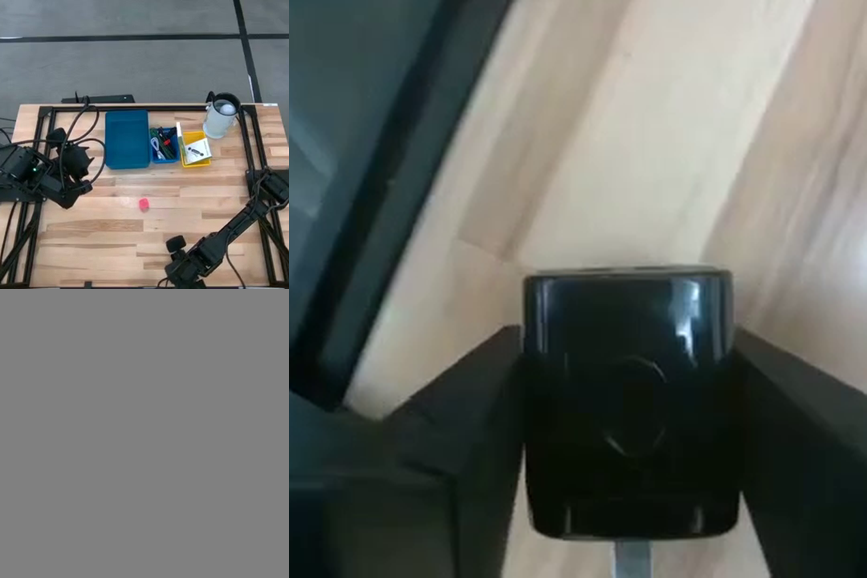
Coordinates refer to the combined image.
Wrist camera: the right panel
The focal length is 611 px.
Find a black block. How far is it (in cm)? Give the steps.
Location: (629, 404)
Endpoints: (633, 271), (633, 539)
Size in pixels = 539 - 271 = 268 px
Actual size ~ 4.0 cm
Distance = focal length * actual size / size in pixels = 611 * 4.0 / 268 = 9.1 cm
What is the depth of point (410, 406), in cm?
7.3
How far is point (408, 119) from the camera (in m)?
0.125
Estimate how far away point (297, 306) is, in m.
0.126
